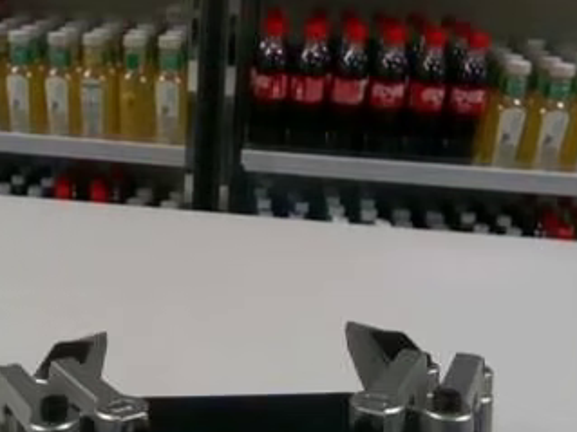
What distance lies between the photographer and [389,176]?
3.701 ft

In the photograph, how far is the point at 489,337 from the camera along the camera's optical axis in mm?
475

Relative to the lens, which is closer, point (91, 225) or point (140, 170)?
point (91, 225)

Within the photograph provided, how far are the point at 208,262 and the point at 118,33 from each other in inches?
30.75

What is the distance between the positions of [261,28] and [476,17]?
529 millimetres

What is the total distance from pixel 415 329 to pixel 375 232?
177 mm

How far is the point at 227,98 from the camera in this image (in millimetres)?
1002

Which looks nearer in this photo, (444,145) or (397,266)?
(397,266)

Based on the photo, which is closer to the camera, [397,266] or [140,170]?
[397,266]

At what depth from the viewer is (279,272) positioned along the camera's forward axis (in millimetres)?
537

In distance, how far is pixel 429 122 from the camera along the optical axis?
1.128 meters

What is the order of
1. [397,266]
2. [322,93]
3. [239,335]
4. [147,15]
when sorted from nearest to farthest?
[239,335] < [397,266] < [322,93] < [147,15]

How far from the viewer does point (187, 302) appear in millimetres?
471

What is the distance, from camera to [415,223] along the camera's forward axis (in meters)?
1.308

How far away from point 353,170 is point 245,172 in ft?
0.665

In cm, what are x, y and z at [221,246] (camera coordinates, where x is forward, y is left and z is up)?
(57.1, 6.5, -2.9)

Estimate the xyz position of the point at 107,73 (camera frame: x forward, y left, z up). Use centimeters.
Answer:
(109.9, 34.2, 27.0)

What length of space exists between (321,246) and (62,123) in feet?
2.398

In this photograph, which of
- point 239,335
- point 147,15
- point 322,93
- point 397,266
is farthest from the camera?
point 147,15

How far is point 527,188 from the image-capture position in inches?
44.64

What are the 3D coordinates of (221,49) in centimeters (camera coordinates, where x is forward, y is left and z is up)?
(98.8, 11.3, 27.6)

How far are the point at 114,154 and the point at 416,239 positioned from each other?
678 millimetres

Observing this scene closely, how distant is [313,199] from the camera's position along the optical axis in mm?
1327
